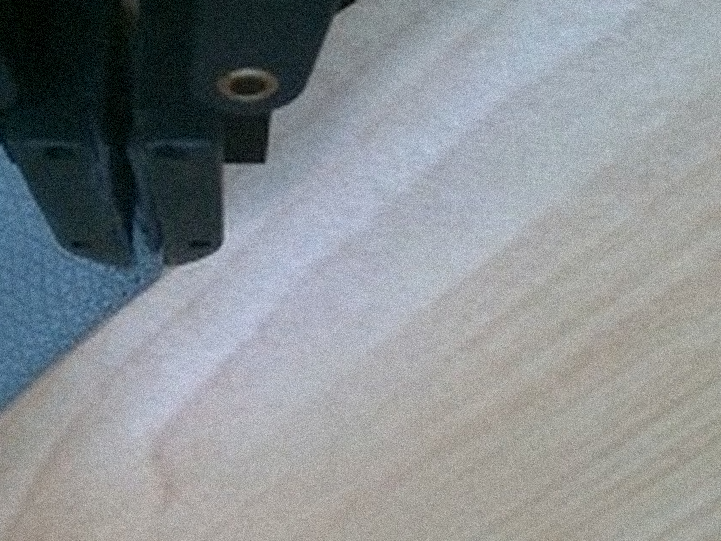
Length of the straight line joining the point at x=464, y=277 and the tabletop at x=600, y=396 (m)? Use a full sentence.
distance from the point at x=464, y=277 to the tabletop at x=600, y=396 is roughly 0.036 m

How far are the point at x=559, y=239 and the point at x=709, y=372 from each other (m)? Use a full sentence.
The distance of the point at x=559, y=239 from the point at x=709, y=372 is about 0.040 m.

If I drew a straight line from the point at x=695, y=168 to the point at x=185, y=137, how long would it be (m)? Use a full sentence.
From the point at x=695, y=168 to the point at x=185, y=137 it is 0.086 m.

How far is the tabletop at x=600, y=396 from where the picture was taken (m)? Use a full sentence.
Measured from the camera, the tabletop at x=600, y=396 is 0.143 m away.

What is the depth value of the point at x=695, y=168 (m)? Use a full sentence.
Relative to the camera, the point at x=695, y=168 sits at a depth of 0.124 m.

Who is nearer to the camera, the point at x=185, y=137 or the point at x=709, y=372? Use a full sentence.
Out of the point at x=185, y=137 and the point at x=709, y=372, closest to the camera is the point at x=185, y=137.

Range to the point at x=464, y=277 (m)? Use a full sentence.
From the lens, the point at x=464, y=277 is about 0.128 m away.

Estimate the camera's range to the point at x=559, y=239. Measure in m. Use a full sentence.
The distance from the camera to the point at x=559, y=239 is 0.127 m.

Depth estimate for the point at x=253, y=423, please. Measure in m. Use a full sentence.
The camera sees the point at x=253, y=423 at a depth of 0.136 m.

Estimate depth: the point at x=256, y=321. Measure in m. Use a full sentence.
Looking through the camera, the point at x=256, y=321 is about 0.127 m away.

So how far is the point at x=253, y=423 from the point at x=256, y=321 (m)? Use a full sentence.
The 3D distance between the point at x=253, y=423 and the point at x=256, y=321 comes to 0.022 m.

